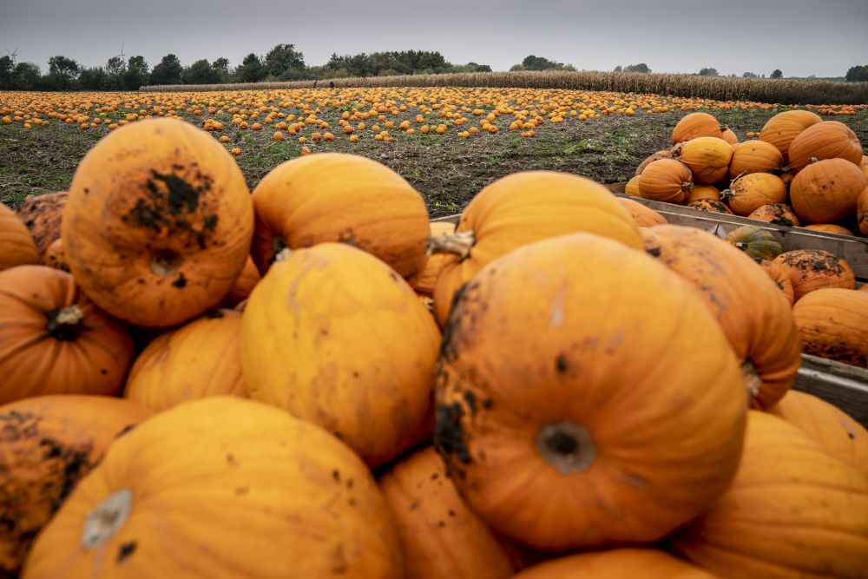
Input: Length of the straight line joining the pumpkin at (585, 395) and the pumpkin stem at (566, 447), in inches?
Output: Close to 2.1 inches.
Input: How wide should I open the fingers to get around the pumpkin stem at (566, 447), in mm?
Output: 51 millimetres wide.
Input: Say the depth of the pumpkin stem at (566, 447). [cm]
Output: About 45.7 centimetres from the camera.
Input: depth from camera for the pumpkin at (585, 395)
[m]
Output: 0.434 metres, roughly.
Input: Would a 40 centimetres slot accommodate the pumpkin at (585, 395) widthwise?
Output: Yes.
